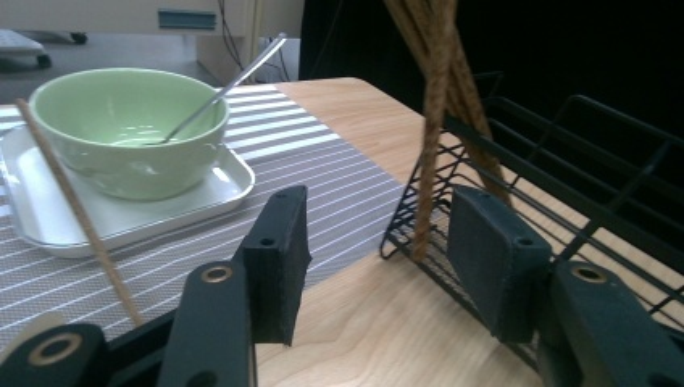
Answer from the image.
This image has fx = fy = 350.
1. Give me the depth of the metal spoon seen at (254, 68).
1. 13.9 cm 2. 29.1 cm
2
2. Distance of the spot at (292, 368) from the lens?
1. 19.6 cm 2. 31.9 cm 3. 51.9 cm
1
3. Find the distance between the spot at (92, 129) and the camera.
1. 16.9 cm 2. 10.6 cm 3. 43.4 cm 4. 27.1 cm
4
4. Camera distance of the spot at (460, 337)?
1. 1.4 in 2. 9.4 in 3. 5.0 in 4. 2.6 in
2
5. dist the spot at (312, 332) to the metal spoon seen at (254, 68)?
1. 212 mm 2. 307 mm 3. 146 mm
1
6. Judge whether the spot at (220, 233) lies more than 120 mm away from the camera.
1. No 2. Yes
2
